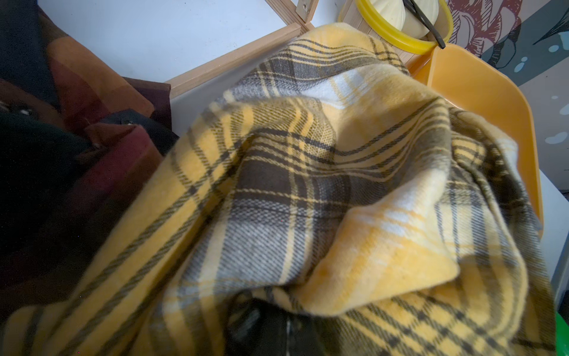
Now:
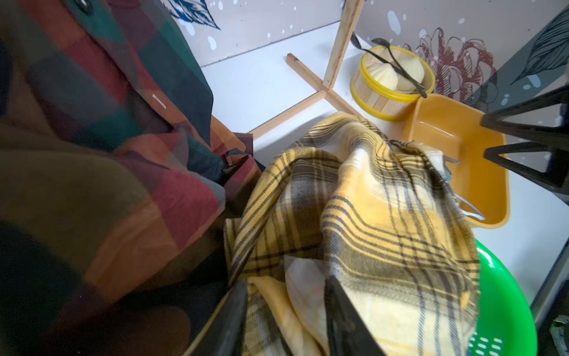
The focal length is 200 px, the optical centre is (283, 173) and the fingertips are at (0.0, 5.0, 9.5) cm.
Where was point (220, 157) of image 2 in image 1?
[73, 131]
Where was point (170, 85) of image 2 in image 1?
out of view
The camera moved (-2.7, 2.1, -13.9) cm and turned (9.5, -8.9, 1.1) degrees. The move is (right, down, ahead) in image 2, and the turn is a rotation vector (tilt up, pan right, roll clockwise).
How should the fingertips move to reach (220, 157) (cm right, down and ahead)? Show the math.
Same point in image 1: (73, 131)
Lens distortion: small
Corrected for the turn = (73, 131) rotated by (-9.5, 8.9, -1.1) degrees = (132, 171)
Disparity in x = 132 − 220 = -88 px
Pixels from centre = 132 − 283 = -151 px
Depth = (focal length × move right − pixels from centre × move ahead) / disparity = (200 × (-2.7) − (-151) × (-13.9)) / (-88) = (-540 − 2098.9) / (-88) = -2638.9 / (-88) = 30.0 cm
Right of the camera ≈ -9.3 cm
Down from the camera ≈ -2.2 cm
From the fingertips = (right, down, depth) − fingertips = (-9.3, -2.2, 30.0) − (0.0, 5.0, 9.5) = (-9.3, -7.2, 20.5) cm
Between the fingers? no
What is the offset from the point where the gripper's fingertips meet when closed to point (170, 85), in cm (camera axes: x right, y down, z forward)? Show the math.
Same point in image 1: out of view, so can't triangulate
Estimated depth ≈ 23.9 cm
Right of the camera ≈ -13.5 cm
Down from the camera ≈ -9.9 cm
From the fingertips = (right, down, depth) − fingertips = (-13.5, -9.9, 23.9) − (0.0, 5.0, 9.5) = (-13.5, -14.9, 14.4) cm
Between the fingers? no
